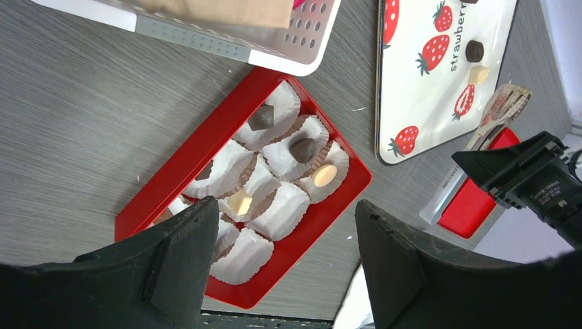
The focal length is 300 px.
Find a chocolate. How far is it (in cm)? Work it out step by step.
Pixel: (302, 149)
Edges: (289, 150), (314, 150)
Size in pixels = 314 - 289 = 25 px
Physical size ~ 3.2 cm
Distance from the camera = focal length * physical size / size in pixels = 300 * 3.2 / 25 = 38.4 cm
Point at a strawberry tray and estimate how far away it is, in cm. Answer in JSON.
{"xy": [435, 94], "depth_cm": 46.5}
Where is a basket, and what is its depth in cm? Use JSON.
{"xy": [273, 42], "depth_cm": 29.9}
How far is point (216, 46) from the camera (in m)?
0.214
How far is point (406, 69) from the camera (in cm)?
41.5
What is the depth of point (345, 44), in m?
0.356
